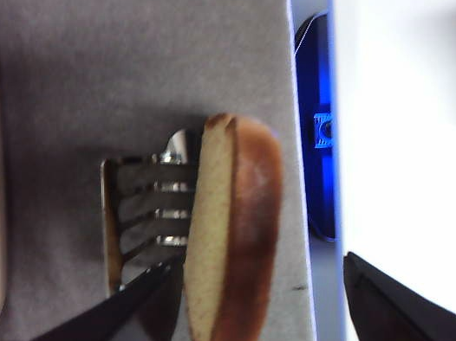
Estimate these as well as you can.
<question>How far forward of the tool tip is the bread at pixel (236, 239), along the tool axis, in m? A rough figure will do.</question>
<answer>0.01 m forward.</answer>
